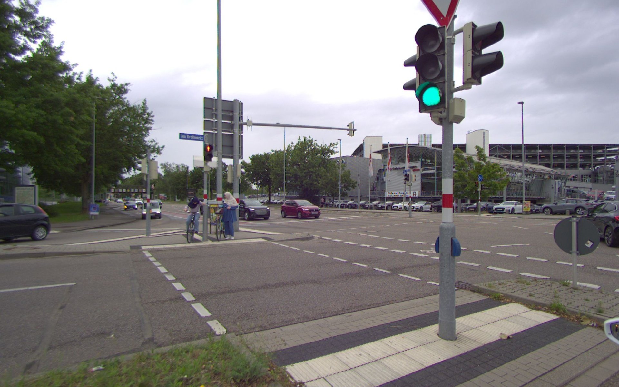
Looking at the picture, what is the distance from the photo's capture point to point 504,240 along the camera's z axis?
10599 millimetres

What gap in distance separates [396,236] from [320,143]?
4915 cm

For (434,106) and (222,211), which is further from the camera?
(222,211)

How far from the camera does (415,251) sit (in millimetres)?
8791

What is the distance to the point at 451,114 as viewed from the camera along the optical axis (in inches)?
129

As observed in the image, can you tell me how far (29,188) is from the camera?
65.5ft

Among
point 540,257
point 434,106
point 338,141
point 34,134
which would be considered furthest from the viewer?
point 338,141

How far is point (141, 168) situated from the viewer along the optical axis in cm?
1296

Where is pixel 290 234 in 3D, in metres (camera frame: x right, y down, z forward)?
(-0.79, 1.36, 11.53)

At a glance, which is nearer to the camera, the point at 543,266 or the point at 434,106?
the point at 434,106

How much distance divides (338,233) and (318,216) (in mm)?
11182

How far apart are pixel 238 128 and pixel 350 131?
765 cm

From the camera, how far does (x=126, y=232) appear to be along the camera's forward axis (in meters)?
13.8

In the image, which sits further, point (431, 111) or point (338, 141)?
point (338, 141)

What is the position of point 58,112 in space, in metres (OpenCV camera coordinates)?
(-15.40, -4.86, 19.29)

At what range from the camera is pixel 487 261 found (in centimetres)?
745

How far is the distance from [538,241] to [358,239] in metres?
5.74

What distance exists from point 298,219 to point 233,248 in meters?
12.0

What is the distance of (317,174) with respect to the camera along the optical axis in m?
60.1

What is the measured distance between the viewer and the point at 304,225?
16.8 meters

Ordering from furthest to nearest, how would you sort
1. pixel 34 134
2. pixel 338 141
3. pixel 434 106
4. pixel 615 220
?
1. pixel 338 141
2. pixel 34 134
3. pixel 615 220
4. pixel 434 106

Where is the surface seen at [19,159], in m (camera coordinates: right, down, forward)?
(-18.65, -2.22, 20.24)

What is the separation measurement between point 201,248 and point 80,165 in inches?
1242
